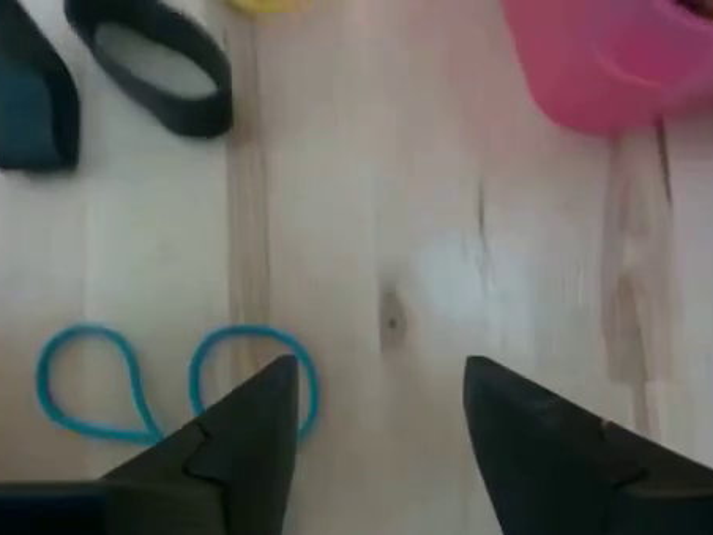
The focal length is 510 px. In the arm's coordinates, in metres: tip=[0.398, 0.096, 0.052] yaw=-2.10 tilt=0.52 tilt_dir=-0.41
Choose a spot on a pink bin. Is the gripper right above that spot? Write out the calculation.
Pink bin: at (628, 60)
Spot straight below the gripper: (382, 378)
Error right in the picture ≈ 0.050 m
Error up in the picture ≈ 0.063 m
Picture right, in the arm's axes = (cos(yaw), sin(yaw)) = (cos(-2.10), sin(-2.10)) = (-0.505, -0.863)
Picture up, in the arm's axes = (-sin(yaw), cos(yaw)) = (0.863, -0.505)
Move = error right × picture right + error up × picture up = 0.050 × (-0.505, -0.863) + 0.063 × (0.863, -0.505) = (0.029, -0.075) m
Goal = tip + move = (0.398, 0.096) + (0.029, -0.075) = (0.427, 0.021) m
Distance to move = √(0.029² + (-0.075)²) = 0.080 m
Lined up (within 0.02 m)? 0.080 ≥ 0.02, so no
